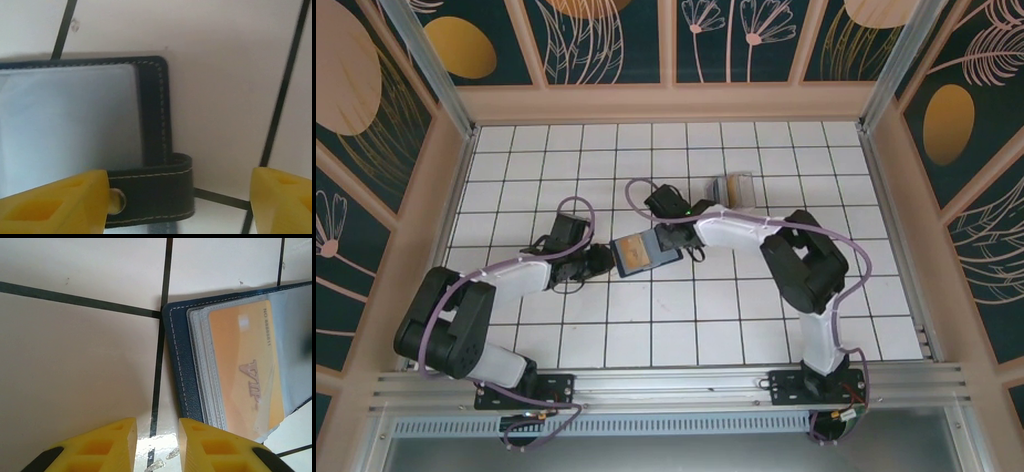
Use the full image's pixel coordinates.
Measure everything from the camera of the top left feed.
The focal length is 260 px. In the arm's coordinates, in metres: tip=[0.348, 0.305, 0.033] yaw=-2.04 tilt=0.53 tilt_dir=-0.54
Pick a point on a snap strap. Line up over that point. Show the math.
Snap strap: pixel (154, 192)
Spot straight below the gripper: (178, 176)
Offset right in the image ≈ -0.010 m
Offset up in the image ≈ -0.006 m
Image right, in the arm's axes = (cos(yaw), sin(yaw)) = (cos(-2.04), sin(-2.04)) = (-0.452, -0.892)
Image up, in the arm's axes = (-sin(yaw), cos(yaw)) = (0.892, -0.452)
Move = offset right × image right + offset up × image up = -0.010 × (-0.452, -0.892) + (-0.006) × (0.892, -0.452) = (-0.001, 0.012) m
Target = tip + move = (0.348, 0.305) + (-0.001, 0.012) = (0.347, 0.317) m
Length of the move = √((-0.001)² + 0.012²) = 0.012 m
Already lined up (within 0.02 m)? 0.012 < 0.02, so yes
